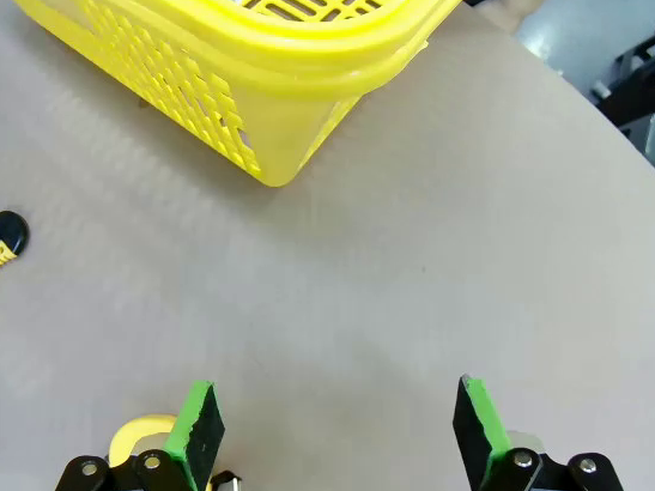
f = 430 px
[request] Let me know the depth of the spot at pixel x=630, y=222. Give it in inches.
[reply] 12 in
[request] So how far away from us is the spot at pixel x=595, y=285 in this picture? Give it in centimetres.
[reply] 28 cm
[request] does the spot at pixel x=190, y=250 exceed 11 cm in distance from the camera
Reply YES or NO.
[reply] YES
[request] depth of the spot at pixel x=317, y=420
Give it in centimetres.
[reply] 24 cm
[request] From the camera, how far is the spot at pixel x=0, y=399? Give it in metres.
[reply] 0.22 m
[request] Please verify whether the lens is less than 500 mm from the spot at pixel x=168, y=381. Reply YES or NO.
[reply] YES
